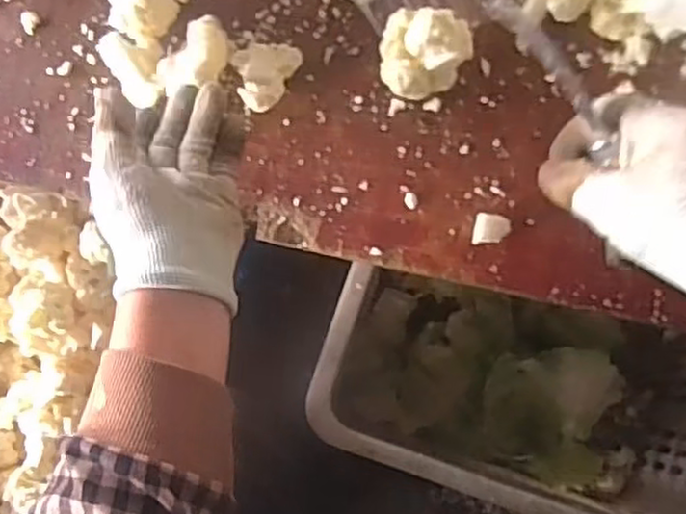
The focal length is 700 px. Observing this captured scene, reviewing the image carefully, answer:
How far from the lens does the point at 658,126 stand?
1.237 feet

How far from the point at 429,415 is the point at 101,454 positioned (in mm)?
513

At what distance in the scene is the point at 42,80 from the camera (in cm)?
51.2

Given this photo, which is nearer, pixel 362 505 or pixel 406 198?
pixel 406 198

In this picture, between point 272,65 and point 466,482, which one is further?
point 466,482

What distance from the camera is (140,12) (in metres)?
0.49

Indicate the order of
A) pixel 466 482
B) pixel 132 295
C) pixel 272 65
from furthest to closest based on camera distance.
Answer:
pixel 466 482 → pixel 272 65 → pixel 132 295

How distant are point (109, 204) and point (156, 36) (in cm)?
18.2

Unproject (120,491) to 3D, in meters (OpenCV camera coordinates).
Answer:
(-0.105, 0.111, 0.309)

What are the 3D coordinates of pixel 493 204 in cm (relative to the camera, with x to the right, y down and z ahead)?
(9.5, -3.1, 50.2)

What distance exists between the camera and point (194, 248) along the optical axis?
0.36 metres

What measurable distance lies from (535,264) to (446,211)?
2.66 inches

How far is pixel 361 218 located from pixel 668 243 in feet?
0.65

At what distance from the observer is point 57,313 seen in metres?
0.52

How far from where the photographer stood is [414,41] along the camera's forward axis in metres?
0.47

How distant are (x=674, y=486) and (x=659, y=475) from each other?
3.2 centimetres

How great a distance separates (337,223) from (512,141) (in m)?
0.12

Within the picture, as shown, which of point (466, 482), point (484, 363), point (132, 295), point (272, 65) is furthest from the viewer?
point (484, 363)

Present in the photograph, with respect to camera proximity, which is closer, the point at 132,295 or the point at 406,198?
the point at 132,295

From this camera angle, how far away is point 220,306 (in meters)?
0.37

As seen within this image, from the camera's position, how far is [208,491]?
0.33 metres

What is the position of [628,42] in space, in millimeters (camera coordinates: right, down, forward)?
(175, -131, 511)

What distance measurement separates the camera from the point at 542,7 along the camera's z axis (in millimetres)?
502
